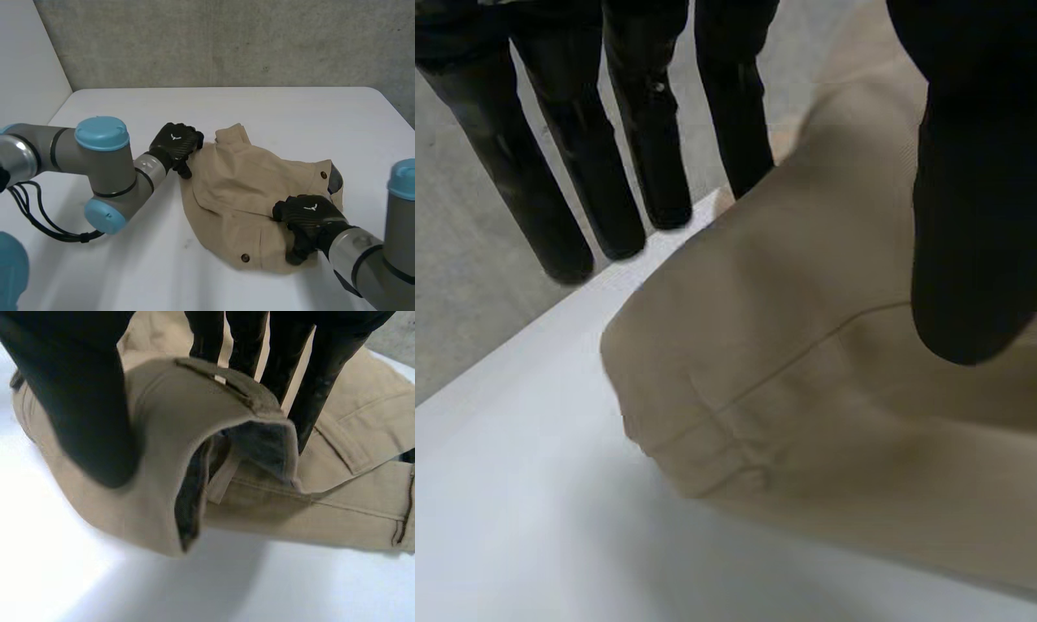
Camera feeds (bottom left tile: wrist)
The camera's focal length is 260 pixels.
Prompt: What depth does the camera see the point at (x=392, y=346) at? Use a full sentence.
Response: In this image, the depth of the point at (x=392, y=346) is roughly 594 mm.

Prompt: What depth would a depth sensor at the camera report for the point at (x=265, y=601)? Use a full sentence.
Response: From where the picture was taken, the point at (x=265, y=601) is about 164 mm away.

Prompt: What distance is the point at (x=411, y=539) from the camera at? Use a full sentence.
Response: The camera is separated from the point at (x=411, y=539) by 198 mm.

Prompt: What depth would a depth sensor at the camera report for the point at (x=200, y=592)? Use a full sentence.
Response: The distance between the camera and the point at (x=200, y=592) comes out to 161 mm.

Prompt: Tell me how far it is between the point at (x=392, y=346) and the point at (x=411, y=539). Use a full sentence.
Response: The distance of the point at (x=392, y=346) from the point at (x=411, y=539) is about 589 mm.

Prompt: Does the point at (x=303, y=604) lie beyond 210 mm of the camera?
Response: Nope

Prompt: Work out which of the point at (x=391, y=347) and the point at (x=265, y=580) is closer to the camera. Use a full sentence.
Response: Of the point at (x=391, y=347) and the point at (x=265, y=580), the camera is closer to the point at (x=265, y=580).

